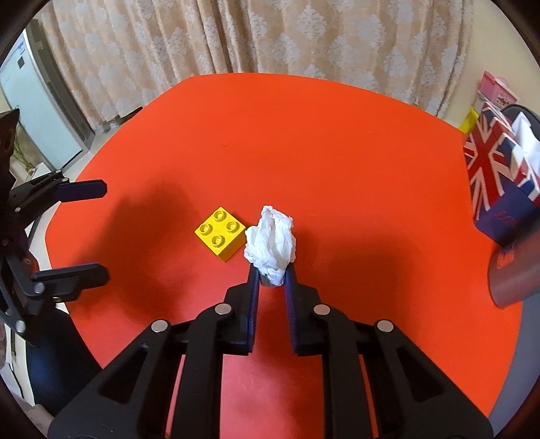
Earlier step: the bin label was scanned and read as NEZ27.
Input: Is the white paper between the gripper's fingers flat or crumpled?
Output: crumpled up
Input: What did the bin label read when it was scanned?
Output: The bin label read NEZ27.
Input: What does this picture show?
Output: A black gripper reaches over a red-orange surface towards a crumpled white piece of paper next to a small toy brick, with a patterned curtain behind and a Union Jack box at the right.
Input: what depth is the crumpled white paper ball seen at (271, 241) at
Output: 10.6 cm
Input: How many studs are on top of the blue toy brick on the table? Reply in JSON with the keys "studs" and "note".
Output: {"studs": 4, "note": "The toy brick on the table is yellow, not blue."}
